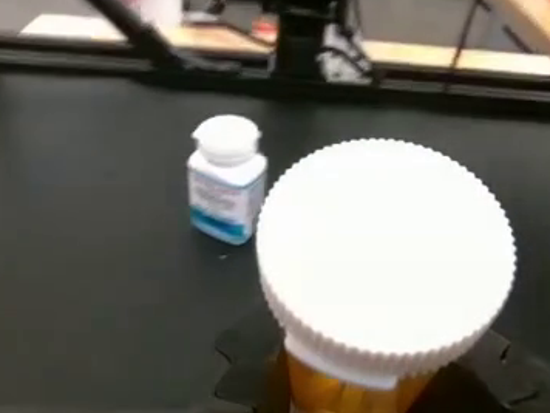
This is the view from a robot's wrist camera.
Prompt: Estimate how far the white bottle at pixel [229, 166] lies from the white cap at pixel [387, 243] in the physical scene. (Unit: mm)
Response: 291 mm

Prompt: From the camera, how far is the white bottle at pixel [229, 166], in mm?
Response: 337 mm

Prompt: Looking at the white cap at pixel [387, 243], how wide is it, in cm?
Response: 2.8 cm

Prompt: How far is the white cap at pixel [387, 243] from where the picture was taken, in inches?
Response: 2.1 in

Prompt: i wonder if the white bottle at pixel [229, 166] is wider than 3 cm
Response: yes

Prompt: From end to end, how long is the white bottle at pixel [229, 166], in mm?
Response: 92 mm

